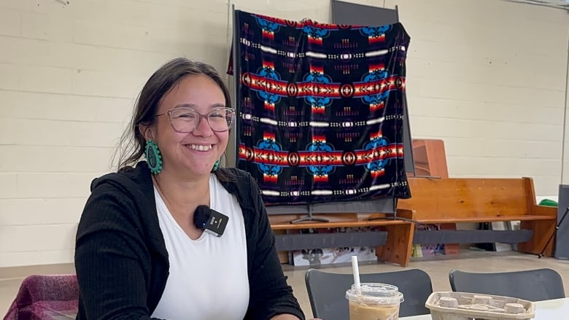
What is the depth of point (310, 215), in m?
5.273
